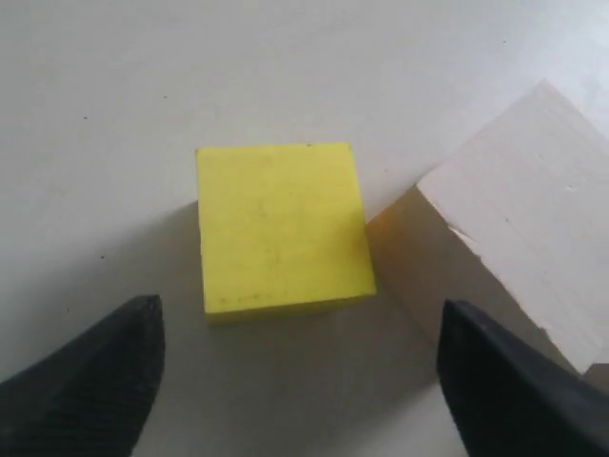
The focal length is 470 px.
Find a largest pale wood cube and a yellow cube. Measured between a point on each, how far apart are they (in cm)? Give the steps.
Largest pale wood cube: pixel (501, 230), depth: about 16.2 cm
Yellow cube: pixel (284, 243), depth: about 16.5 cm
Difference in the image plane: about 7.5 cm
Depth difference = 16.5 - 16.2 = 0.3 cm
Distance = sqrt(difference in the image plane^2 + depth difference^2) = sqrt(7.5^2 + 0.3^2) = 7.5 cm
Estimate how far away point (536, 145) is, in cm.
17.7
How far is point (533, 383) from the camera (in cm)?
8.0
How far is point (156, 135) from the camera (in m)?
0.232
